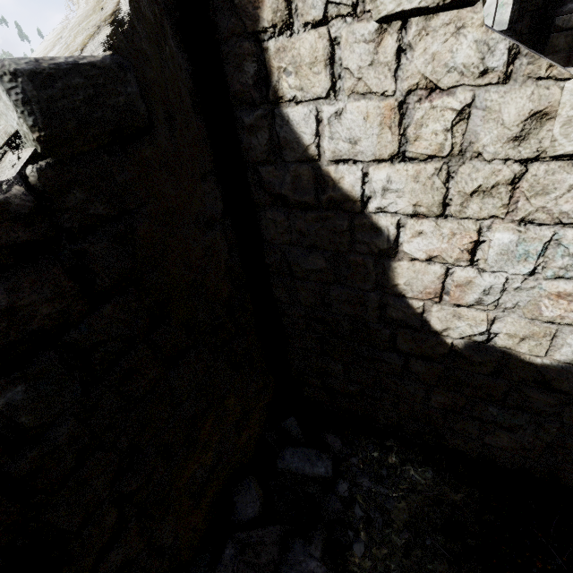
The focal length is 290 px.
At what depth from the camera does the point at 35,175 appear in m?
1.59

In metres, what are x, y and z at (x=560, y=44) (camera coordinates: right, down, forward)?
(7.13, -6.31, 7.47)

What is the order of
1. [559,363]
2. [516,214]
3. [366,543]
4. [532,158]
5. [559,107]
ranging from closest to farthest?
[559,107] → [532,158] → [516,214] → [559,363] → [366,543]

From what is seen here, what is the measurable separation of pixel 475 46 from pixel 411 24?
427 millimetres

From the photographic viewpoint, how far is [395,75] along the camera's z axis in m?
2.04

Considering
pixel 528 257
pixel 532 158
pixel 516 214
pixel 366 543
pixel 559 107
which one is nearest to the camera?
pixel 559 107

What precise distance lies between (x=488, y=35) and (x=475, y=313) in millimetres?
2259

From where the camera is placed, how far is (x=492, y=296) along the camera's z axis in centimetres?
273

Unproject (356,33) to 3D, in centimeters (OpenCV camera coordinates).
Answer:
(49, -176, 199)

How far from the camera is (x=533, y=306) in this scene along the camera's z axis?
2.63m

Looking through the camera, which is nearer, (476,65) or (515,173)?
(476,65)

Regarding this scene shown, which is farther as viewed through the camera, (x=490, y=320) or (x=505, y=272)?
(x=490, y=320)

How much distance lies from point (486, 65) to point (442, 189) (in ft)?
2.65

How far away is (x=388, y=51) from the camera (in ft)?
6.50

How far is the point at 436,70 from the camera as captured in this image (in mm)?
1938

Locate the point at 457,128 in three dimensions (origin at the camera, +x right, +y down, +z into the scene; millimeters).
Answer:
(1244, -1146, 2078)

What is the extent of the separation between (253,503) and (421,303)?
3.41 m

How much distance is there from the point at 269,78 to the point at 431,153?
147 centimetres

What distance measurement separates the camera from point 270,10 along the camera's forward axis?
211cm

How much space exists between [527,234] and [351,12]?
6.90 feet

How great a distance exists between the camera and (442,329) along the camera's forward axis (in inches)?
126

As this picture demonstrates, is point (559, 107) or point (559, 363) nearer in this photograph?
point (559, 107)

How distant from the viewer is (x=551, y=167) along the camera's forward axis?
2.00 m
